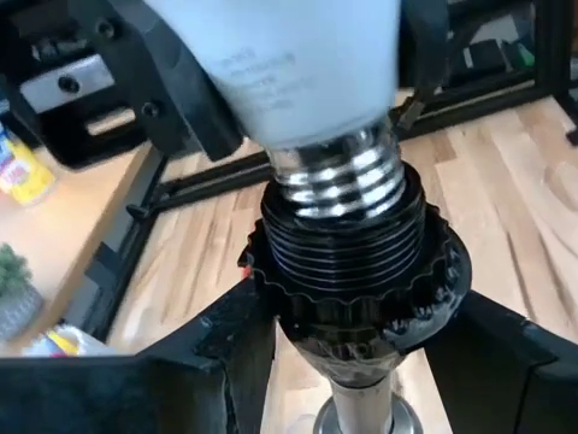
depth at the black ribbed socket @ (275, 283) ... 0.08 meters
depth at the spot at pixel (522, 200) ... 0.47 meters
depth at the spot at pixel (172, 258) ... 0.69 meters
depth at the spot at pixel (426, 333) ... 0.08 meters
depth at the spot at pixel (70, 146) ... 0.14 meters
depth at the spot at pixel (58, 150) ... 0.14 meters
